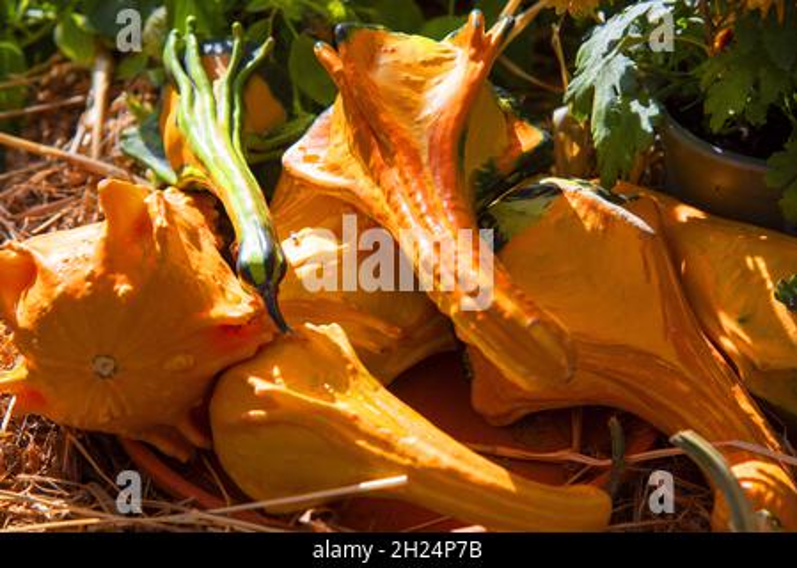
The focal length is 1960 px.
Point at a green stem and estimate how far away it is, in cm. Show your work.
Location: (719, 478)
Opposite edges: (684, 430), (757, 531)
Span in pixels = √((757 − 684)² + (531 − 430)²) = 125 px
Physical span ≈ 4.6 cm
Depth = focal length × physical span / span in pixels = 1960 × 4.6 / 125 = 72.1 cm
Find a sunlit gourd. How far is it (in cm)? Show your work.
Location: (366, 439)
Opposite edges: (217, 389), (604, 524)
Span in pixels = √((604 − 217)² + (524 − 389)²) = 410 px
Physical span ≈ 16.3 cm
Depth = focal length × physical span / span in pixels = 1960 × 16.3 / 410 = 77.9 cm
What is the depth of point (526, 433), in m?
0.840
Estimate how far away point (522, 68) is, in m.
1.020
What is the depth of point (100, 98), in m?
1.058
